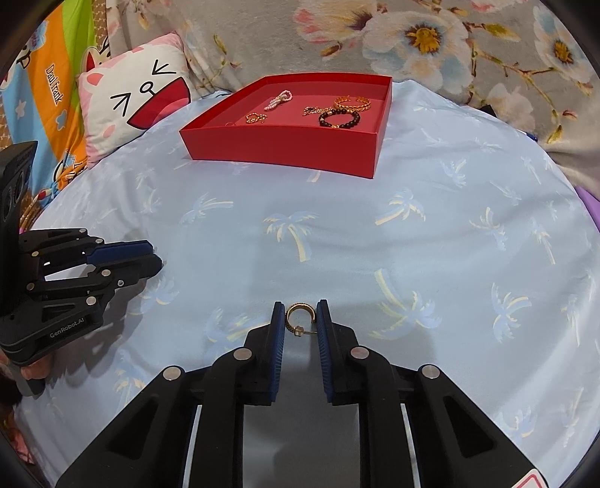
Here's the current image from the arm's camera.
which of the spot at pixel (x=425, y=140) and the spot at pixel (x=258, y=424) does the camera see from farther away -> The spot at pixel (x=425, y=140), I'd say.
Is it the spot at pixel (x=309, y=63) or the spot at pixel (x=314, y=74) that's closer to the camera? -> I'd say the spot at pixel (x=314, y=74).
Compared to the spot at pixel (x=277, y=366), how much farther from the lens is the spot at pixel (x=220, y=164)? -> 17.4 centimetres, approximately.
